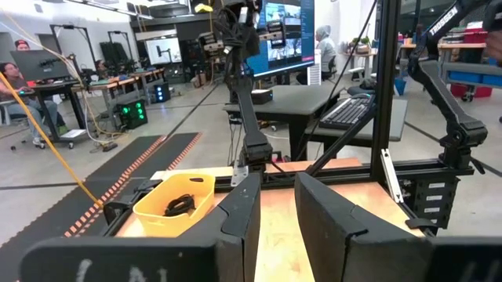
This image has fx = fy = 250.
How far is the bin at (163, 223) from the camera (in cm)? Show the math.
Actual size ≈ 22.0 cm
Edges: (143, 229), (214, 176)
Apparent size = √((214 - 143)² + (229 - 176)²) = 89 px
Distance = focal length · actual size / apparent size = 250 · 22.0 / 89 = 61.8 cm
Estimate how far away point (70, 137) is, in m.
3.81
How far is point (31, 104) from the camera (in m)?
3.59
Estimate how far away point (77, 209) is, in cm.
223.8
